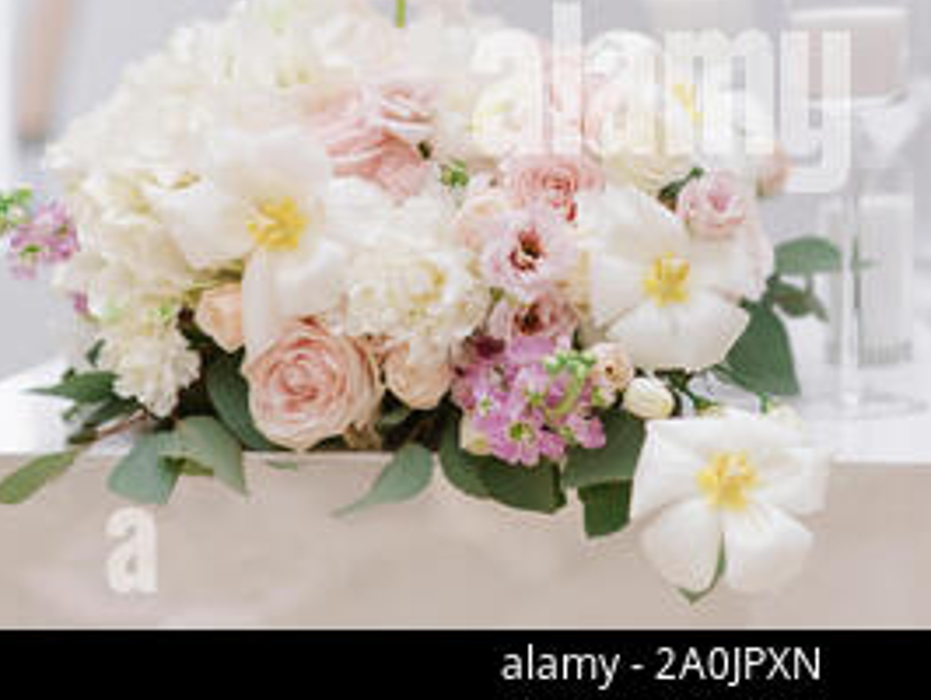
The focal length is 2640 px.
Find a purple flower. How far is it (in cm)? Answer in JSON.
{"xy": [530, 397], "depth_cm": 120.3}
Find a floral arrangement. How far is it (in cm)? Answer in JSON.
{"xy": [432, 267], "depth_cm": 123.9}
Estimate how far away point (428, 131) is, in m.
1.307
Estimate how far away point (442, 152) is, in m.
1.312
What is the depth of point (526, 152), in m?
1.275
